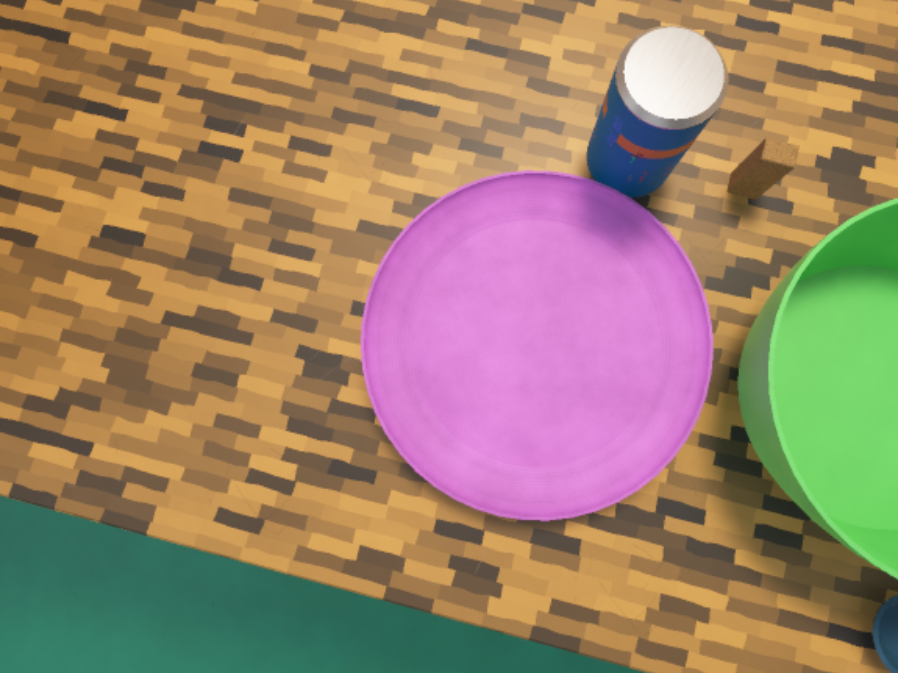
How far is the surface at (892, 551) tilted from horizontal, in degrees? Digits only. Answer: 76
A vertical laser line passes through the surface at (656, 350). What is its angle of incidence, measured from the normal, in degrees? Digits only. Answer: 4
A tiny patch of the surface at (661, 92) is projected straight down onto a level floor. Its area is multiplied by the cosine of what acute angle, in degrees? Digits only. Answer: 0
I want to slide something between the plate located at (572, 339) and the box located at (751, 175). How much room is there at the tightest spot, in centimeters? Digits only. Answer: 6.3
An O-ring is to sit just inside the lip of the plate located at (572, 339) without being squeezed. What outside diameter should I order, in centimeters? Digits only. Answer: 24.5
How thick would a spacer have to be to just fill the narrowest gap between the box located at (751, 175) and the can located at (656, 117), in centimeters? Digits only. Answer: 4.6
